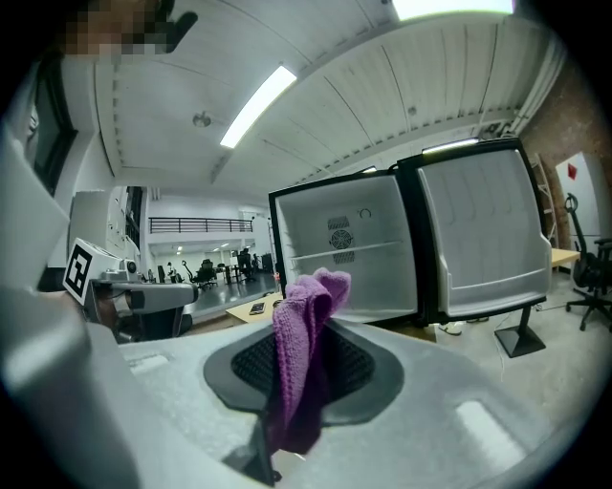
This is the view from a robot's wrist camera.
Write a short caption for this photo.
Gripper holding a purple cloth near an open fridge
How much distance separates the camera from the spot at 324,191, in meters?
Its depth is about 0.43 meters.
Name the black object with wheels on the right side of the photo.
Office chair
Do you think the purple cloth at 303,333 or the spot at 328,188 is closer to the camera?
the purple cloth at 303,333
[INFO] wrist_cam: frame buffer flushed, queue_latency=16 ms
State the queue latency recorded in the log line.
The queue latency was 16 ms.
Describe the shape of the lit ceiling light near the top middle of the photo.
It is a long, narrow rectangle.
